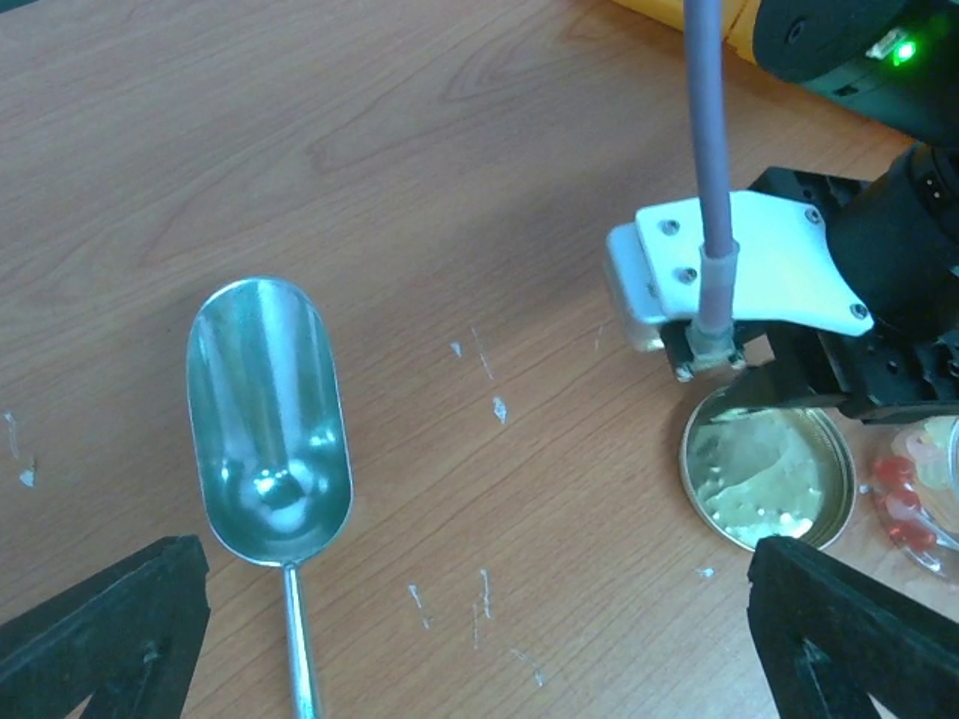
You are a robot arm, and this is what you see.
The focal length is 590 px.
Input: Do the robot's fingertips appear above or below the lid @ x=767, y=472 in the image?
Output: below
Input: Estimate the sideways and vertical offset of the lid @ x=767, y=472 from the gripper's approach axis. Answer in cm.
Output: right 14.4 and down 9.9
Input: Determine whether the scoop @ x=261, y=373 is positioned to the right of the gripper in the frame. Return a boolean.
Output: false
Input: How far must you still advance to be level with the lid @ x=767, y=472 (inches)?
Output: 6.6
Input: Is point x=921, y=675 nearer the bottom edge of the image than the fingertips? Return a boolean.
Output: true
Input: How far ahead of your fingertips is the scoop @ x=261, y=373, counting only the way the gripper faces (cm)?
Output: 13.8
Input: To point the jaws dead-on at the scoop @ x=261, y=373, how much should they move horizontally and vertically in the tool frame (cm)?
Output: left 8.6 and down 3.1
